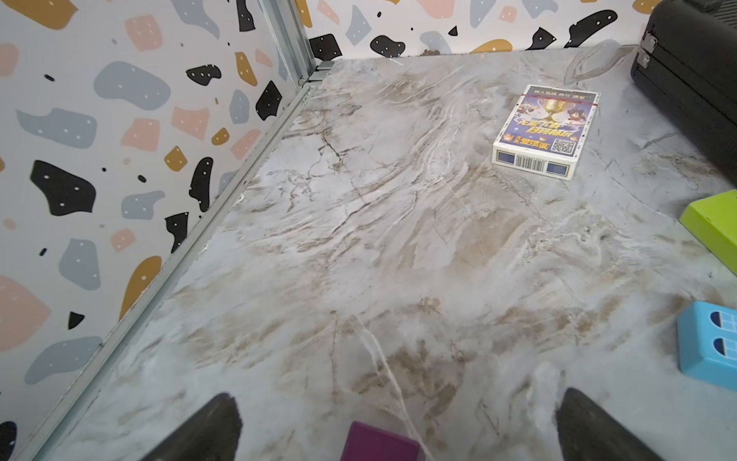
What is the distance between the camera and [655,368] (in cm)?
14.2

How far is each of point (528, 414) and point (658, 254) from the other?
0.400ft

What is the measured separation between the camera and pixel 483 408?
151 mm

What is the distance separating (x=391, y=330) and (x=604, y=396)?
0.109m

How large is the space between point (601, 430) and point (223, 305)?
8.57 inches

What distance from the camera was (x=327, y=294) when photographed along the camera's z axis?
213mm

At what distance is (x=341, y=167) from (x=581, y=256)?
0.200m

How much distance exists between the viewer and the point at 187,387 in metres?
0.197

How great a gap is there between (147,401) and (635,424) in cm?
25.3

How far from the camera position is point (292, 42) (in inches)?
17.56

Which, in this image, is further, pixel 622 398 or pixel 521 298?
pixel 521 298

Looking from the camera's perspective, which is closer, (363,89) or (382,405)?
(382,405)

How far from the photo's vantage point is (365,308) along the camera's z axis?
199 millimetres

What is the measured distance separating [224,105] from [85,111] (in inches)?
5.34

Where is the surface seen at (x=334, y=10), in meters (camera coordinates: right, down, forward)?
(-0.042, -0.270, 0.422)

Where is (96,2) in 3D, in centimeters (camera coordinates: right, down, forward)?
(-21.0, -16.7, 26.8)

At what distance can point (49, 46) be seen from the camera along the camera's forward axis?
0.246 meters

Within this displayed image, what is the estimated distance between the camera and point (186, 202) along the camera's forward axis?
350mm

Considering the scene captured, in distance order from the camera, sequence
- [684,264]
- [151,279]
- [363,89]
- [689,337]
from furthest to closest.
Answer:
[363,89], [151,279], [684,264], [689,337]

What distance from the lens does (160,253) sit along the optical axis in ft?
1.080

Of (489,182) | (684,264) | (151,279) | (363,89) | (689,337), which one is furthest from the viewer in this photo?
(363,89)

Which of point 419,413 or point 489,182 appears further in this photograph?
point 489,182

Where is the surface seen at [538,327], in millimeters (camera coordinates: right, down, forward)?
(93, 50, 167)
